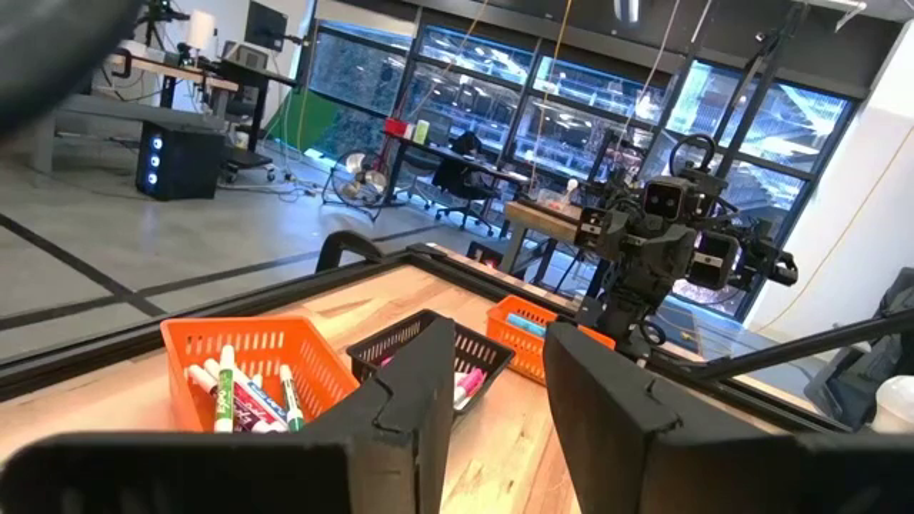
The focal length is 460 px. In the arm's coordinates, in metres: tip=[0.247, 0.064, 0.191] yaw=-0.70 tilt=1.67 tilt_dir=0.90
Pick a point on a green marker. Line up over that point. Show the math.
Green marker: pixel (293, 411)
Going straight down, the gripper lands: below the image
Error right in the image ≈ -0.087 m
Error up in the image ≈ 0.192 m
Image right, in the arm's axes = (cos(yaw), sin(yaw)) = (cos(-0.70), sin(-0.70)) = (0.765, -0.644)
Image up, in the arm's axes = (-sin(yaw), cos(yaw)) = (0.644, 0.765)
Move = error right * image right + error up * image up = -0.087 * (0.765, -0.644) + 0.192 * (0.644, 0.765) = (0.057, 0.203) m
Target = tip + move = (0.247, 0.064) + (0.057, 0.203) = (0.304, 0.267) m
Distance to move = sqrt(0.057^2 + 0.203^2) = 0.211 m
Lined up to begin with (within 0.02 m)? 0.211 >= 0.02, so no
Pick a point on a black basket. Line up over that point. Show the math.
Black basket: pixel (480, 354)
Going straight down, the gripper lands: below the image
Error right in the image ≈ 0.056 m
Error up in the image ≈ 0.353 m
Image right, in the arm's axes = (cos(yaw), sin(yaw)) = (cos(-0.70), sin(-0.70)) = (0.765, -0.644)
Image up, in the arm's axes = (-sin(yaw), cos(yaw)) = (0.644, 0.765)
Move = error right * image right + error up * image up = 0.056 * (0.765, -0.644) + 0.353 * (0.644, 0.765) = (0.270, 0.234) m
Target = tip + move = (0.247, 0.064) + (0.270, 0.234) = (0.517, 0.298) m
Distance to move = sqrt(0.270^2 + 0.234^2) = 0.357 m
Lined up to begin with (within 0.02 m)? 0.357 >= 0.02, so no
